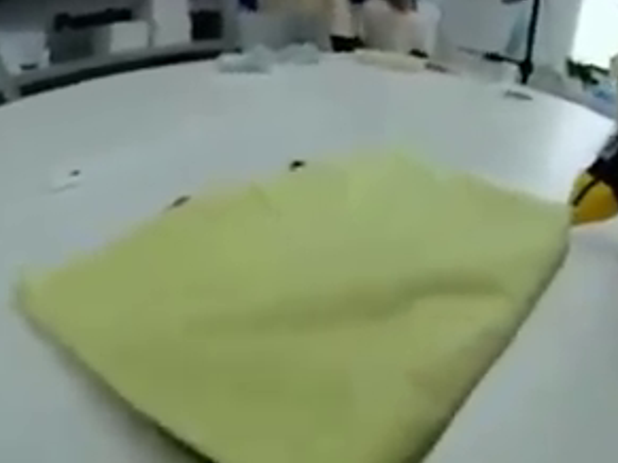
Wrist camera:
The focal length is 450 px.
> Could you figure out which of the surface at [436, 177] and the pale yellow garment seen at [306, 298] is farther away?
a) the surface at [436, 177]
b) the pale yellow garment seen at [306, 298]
a) the surface at [436, 177]
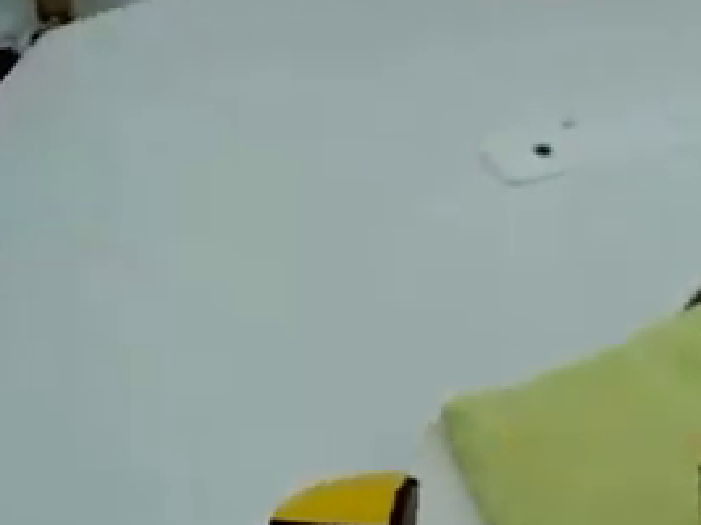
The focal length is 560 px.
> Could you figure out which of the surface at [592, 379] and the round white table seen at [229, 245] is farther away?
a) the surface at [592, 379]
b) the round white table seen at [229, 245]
b) the round white table seen at [229, 245]
